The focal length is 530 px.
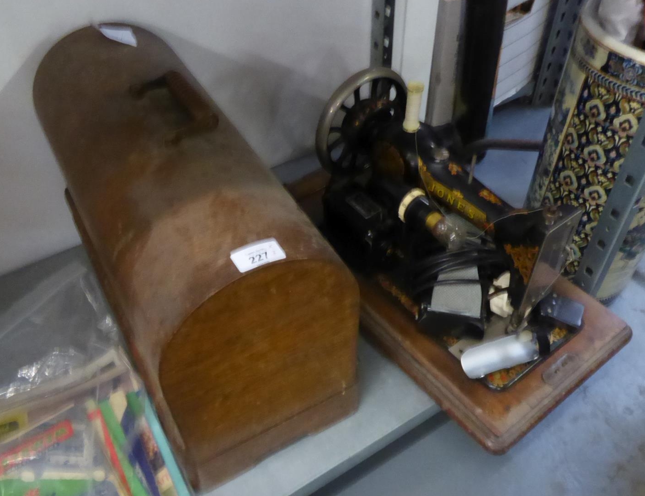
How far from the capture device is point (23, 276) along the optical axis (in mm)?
819

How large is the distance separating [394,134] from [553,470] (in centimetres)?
46

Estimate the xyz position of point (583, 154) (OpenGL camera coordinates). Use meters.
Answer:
(0.34, 0.12, -0.69)

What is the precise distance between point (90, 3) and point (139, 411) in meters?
0.50

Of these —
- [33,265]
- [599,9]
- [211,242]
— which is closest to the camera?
[211,242]

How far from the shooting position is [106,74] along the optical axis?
0.60m

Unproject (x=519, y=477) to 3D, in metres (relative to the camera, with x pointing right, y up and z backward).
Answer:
(0.24, -0.28, -0.66)

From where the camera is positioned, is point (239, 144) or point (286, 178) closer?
point (239, 144)

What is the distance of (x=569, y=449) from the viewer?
679mm

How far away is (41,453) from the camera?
558 millimetres

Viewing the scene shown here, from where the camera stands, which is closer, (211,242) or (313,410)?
(211,242)

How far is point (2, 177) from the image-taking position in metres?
0.73

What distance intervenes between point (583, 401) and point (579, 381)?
0.11 m

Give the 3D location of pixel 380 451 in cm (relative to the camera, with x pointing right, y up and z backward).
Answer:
(8, -26, -69)

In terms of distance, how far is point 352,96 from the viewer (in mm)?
942

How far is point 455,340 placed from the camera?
66 cm

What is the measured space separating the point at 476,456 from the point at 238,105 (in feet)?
2.05

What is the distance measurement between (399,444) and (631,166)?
448 mm

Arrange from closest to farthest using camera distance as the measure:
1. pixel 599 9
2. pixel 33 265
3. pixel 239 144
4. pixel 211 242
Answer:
pixel 211 242
pixel 239 144
pixel 599 9
pixel 33 265

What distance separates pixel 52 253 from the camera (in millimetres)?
850

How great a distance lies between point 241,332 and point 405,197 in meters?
0.28

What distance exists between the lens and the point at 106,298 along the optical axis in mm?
724

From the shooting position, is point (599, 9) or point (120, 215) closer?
point (120, 215)
